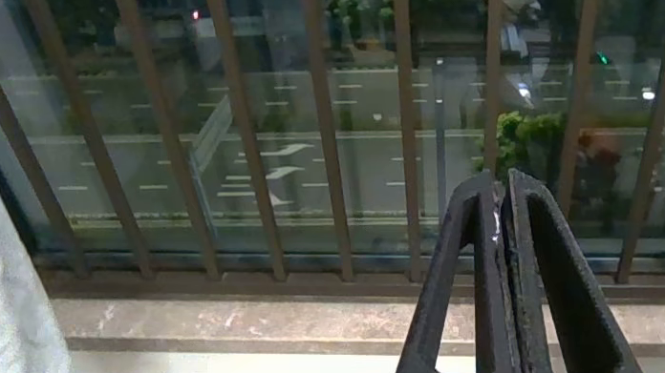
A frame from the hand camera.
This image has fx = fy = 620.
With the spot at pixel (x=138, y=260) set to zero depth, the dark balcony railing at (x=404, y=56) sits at -36.5 centimetres.
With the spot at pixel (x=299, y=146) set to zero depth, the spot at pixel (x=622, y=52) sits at -22.0 centimetres.
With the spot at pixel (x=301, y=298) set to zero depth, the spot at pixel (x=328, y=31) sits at -29.9 centimetres.
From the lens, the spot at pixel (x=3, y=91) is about 117.0 centimetres away.
